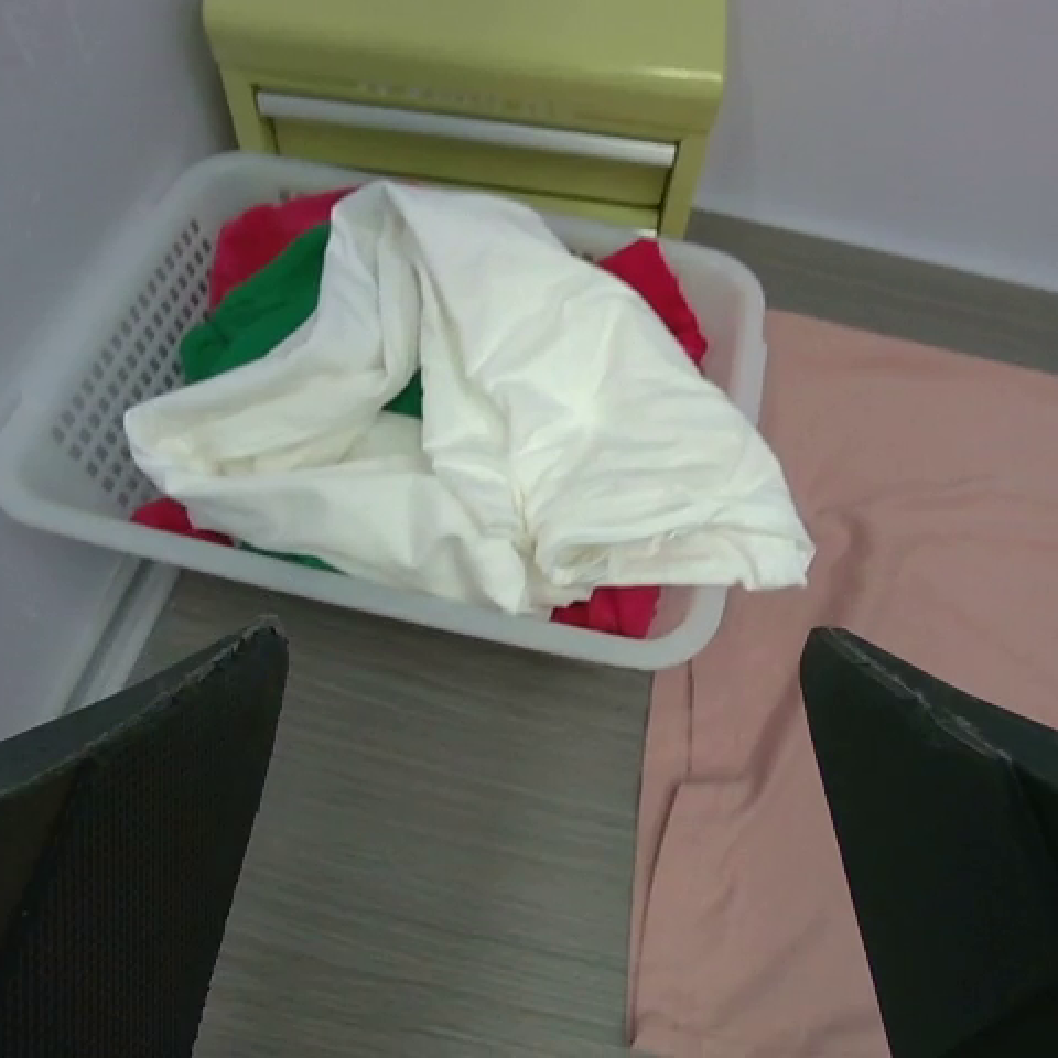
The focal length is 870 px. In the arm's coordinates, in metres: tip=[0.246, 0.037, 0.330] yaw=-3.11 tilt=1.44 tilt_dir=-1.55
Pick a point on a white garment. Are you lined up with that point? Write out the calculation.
White garment: pixel (576, 461)
Where the gripper would land, going straight down: (498, 919)
Error right in the image ≈ 0.024 m
Error up in the image ≈ 0.168 m
Image right, in the arm's axes = (cos(yaw), sin(yaw)) = (cos(-3.11), sin(-3.11)) = (-1.000, -0.032)
Image up, in the arm's axes = (-sin(yaw), cos(yaw)) = (0.032, -1.000)
Move = error right · image right + error up · image up = 0.024 · (-1.000, -0.032) + 0.168 · (0.032, -1.000) = (-0.019, -0.169) m
New position = tip + move = (0.246, 0.037) + (-0.019, -0.169) = (0.227, -0.132) m
Distance to move = √((-0.019)² + (-0.169)²) = 0.170 m
Lined up (within 0.02 m)? 0.170 ≥ 0.02, so no
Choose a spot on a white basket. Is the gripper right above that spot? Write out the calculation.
White basket: pixel (62, 472)
Where the gripper would land, going straight down: (498, 919)
Error right in the image ≈ -0.229 m
Error up in the image ≈ 0.195 m
Image right, in the arm's axes = (cos(yaw), sin(yaw)) = (cos(-3.11), sin(-3.11)) = (-1.000, -0.032)
Image up, in the arm's axes = (-sin(yaw), cos(yaw)) = (0.032, -1.000)
Move = error right · image right + error up · image up = -0.229 · (-1.000, -0.032) + 0.195 · (0.032, -1.000) = (0.235, -0.188) m
New position = tip + move = (0.246, 0.037) + (0.235, -0.188) = (0.481, -0.151) m
Distance to move = √(0.235² + (-0.188)²) = 0.301 m
Lined up (within 0.02 m)? 0.301 ≥ 0.02, so no
